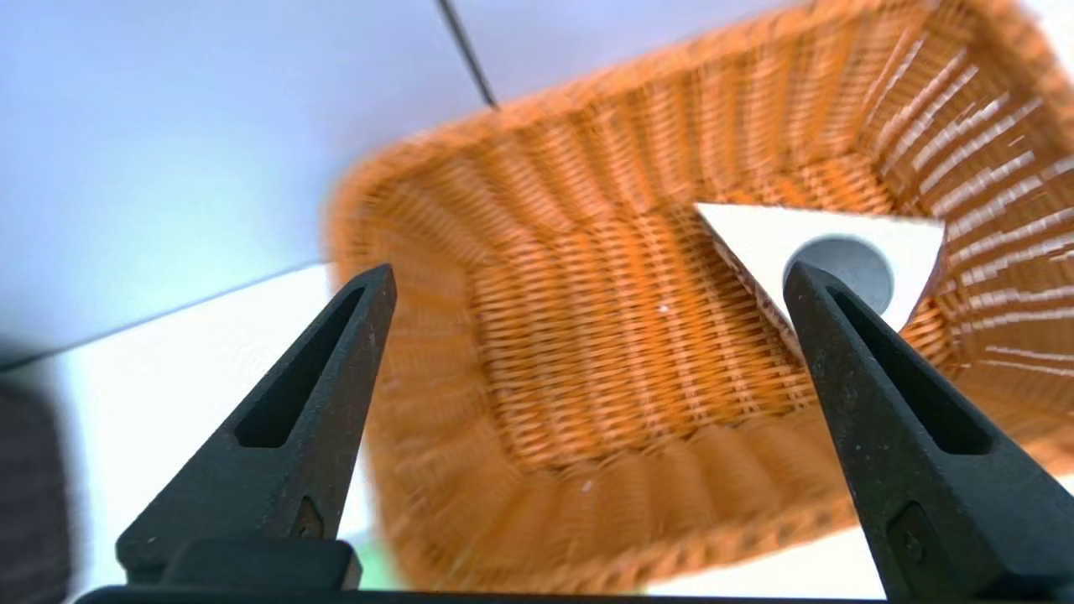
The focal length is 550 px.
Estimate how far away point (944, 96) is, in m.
0.23
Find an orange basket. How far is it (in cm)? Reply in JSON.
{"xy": [602, 454], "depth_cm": 27.5}
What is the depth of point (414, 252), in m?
0.27
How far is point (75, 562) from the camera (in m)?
0.32
